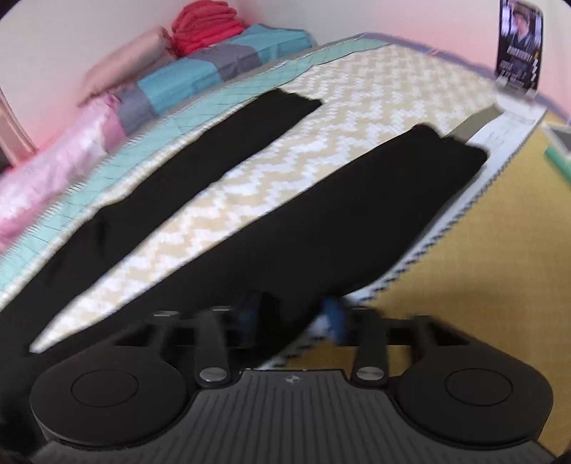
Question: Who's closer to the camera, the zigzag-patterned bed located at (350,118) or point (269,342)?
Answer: That's point (269,342).

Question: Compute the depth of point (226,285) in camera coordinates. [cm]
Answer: 17.2 cm, roughly.

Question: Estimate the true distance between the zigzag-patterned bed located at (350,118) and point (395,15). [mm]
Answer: Somewhere around 568 mm.

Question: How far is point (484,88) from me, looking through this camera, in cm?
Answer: It's roughly 29.4 cm from the lens.

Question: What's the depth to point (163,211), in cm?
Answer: Point (163,211) sits about 26.3 cm away.

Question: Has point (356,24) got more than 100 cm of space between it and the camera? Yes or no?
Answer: No

